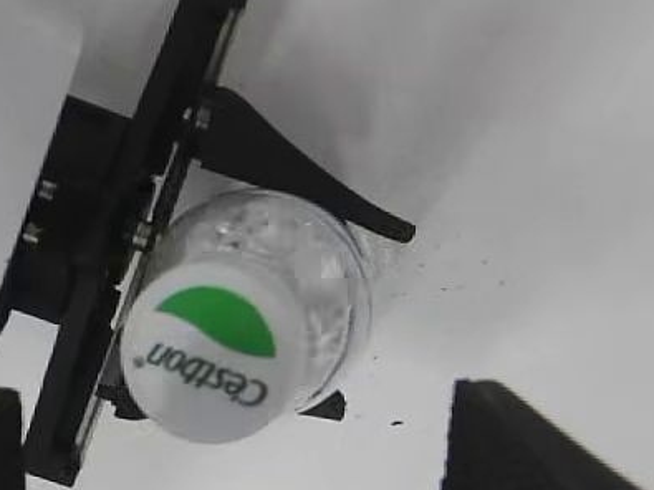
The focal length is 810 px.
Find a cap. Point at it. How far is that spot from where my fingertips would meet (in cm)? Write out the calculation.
Where the fingertips would meet: at (237, 444), depth: about 12.1 cm
Cap: at (202, 356), depth: about 13.6 cm
Forward = object depth - fingertip depth = 13.6 - 12.1 = 1.5 cm
Right of the fingertips: about -0.6 cm
Down from the fingertips: about -1.2 cm
Straight-line distance = sqrt(forward^2 + right^2 + down^2) = sqrt(1.5^2 + (-0.6)^2 + (-1.2)^2) = 2.0 cm
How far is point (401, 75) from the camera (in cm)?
29.8
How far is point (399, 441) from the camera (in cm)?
31.6
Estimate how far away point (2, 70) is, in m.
0.158
